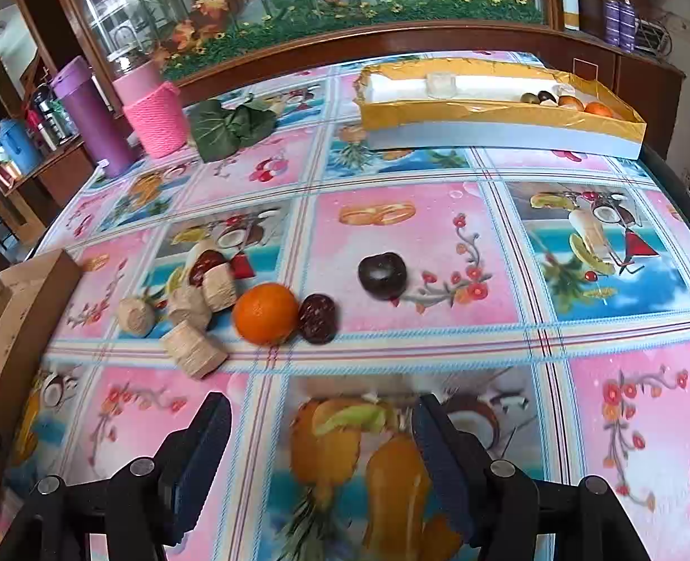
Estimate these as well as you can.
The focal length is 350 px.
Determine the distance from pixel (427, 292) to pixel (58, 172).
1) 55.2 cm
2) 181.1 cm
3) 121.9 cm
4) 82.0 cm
2
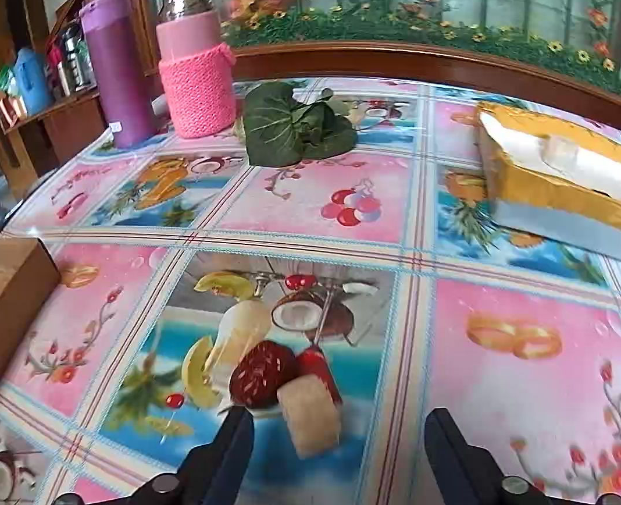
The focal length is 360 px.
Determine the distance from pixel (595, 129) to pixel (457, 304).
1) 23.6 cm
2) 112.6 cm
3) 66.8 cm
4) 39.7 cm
4
